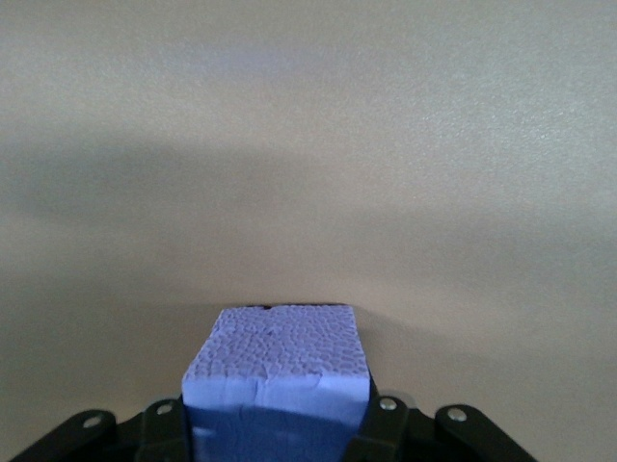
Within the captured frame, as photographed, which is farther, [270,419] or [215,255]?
[215,255]

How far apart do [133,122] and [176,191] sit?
33 millimetres

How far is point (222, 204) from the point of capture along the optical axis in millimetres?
162

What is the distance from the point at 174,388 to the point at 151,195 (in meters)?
0.096

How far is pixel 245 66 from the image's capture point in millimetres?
149

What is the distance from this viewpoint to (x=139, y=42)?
148 mm

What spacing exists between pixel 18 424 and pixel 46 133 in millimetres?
152

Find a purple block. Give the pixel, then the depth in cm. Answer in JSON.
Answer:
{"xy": [277, 377], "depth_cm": 10.7}

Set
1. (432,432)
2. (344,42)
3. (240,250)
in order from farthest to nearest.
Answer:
(240,250) > (344,42) > (432,432)

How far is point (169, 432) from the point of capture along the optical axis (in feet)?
0.323

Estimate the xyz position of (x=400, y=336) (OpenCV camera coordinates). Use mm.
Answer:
(42, 49, 173)

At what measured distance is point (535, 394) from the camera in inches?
6.98

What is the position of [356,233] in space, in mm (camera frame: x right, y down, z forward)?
(20, 0, 163)

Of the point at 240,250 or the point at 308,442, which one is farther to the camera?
the point at 240,250

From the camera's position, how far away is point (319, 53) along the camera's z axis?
147mm

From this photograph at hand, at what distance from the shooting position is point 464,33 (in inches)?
5.66

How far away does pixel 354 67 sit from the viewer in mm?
148

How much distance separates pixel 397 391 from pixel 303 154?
12.1 centimetres
